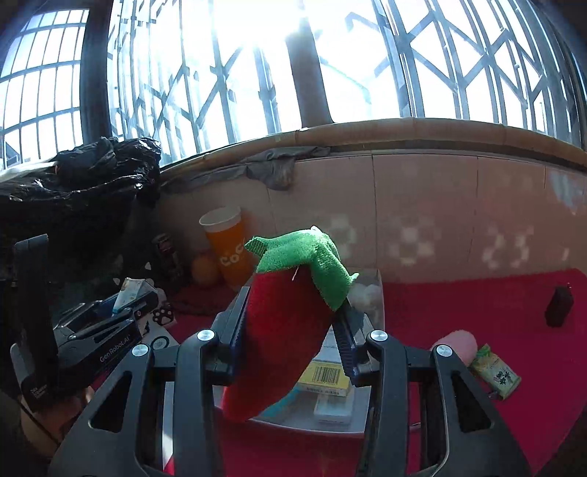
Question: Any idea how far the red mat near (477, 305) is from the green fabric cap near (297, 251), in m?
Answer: 0.411 metres

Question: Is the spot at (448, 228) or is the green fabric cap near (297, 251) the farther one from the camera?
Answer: the spot at (448, 228)

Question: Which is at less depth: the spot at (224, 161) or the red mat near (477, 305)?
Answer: the red mat near (477, 305)

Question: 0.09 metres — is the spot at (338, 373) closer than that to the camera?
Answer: no

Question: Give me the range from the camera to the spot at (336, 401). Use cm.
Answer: 20.2 centimetres

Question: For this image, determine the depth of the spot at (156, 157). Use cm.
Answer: 45.9 centimetres

